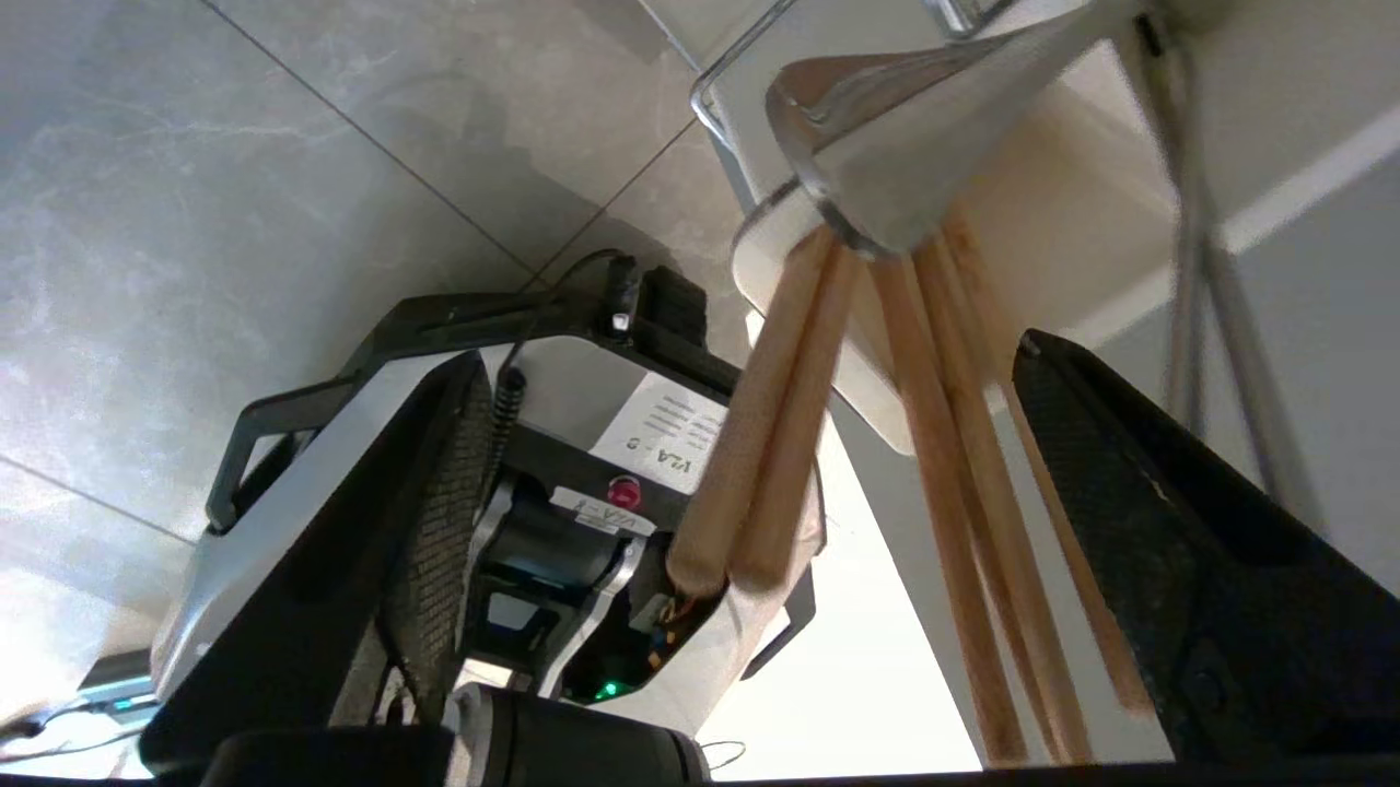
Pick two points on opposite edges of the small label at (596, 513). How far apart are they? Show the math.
Actual size ≈ 10.0 cm
Edge pixels: (550, 497), (651, 533)
Apparent size = √((651 - 550)² + (533 - 497)²) = 107 px
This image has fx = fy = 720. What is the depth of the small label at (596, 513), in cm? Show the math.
Depth = focal length · actual size / apparent size = 720 · 10.0 / 107 = 67.3 cm
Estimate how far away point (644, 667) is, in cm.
82.3
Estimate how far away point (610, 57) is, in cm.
65.9
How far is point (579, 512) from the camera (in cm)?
64.9
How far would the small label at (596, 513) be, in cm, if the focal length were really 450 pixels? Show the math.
Depth = focal length · actual size / apparent size = 450 · 10.0 / 107 = 42.1 cm
